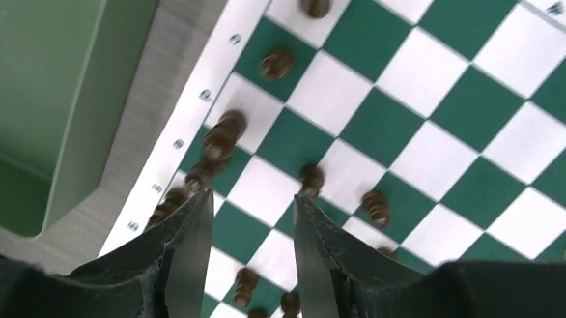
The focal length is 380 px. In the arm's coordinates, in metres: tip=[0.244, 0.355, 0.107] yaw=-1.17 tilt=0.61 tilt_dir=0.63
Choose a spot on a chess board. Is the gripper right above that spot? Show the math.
Chess board: at (423, 92)
Where the gripper would land: (276, 148)
Error right in the picture: about 0.083 m
Error up in the picture: about 0.037 m
Picture right, in the arm's axes = (cos(yaw), sin(yaw)) = (cos(-1.17), sin(-1.17)) = (0.390, -0.921)
Picture up, in the arm's axes = (-sin(yaw), cos(yaw)) = (0.921, 0.390)
Move = error right * picture right + error up * picture up = 0.083 * (0.390, -0.921) + 0.037 * (0.921, 0.390) = (0.066, -0.062) m
Goal = tip + move = (0.244, 0.355) + (0.066, -0.062) = (0.310, 0.293) m
Length of the move = sqrt(0.066^2 + (-0.062)^2) = 0.091 m
Lined up (within 0.02 m)? 0.091 >= 0.02, so no
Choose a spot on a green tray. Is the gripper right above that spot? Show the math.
Green tray: at (51, 7)
Where the gripper would land: (276, 148)
Error right in the picture: about -0.135 m
Error up in the picture: about 0.082 m
Picture right, in the arm's axes = (cos(yaw), sin(yaw)) = (cos(-1.17), sin(-1.17)) = (0.390, -0.921)
Picture up, in the arm's axes = (-sin(yaw), cos(yaw)) = (0.921, 0.390)
Move = error right * picture right + error up * picture up = -0.135 * (0.390, -0.921) + 0.082 * (0.921, 0.390) = (0.023, 0.156) m
Goal = tip + move = (0.244, 0.355) + (0.023, 0.156) = (0.267, 0.511) m
Length of the move = sqrt(0.023^2 + 0.156^2) = 0.158 m
Lined up (within 0.02 m)? 0.158 >= 0.02, so no
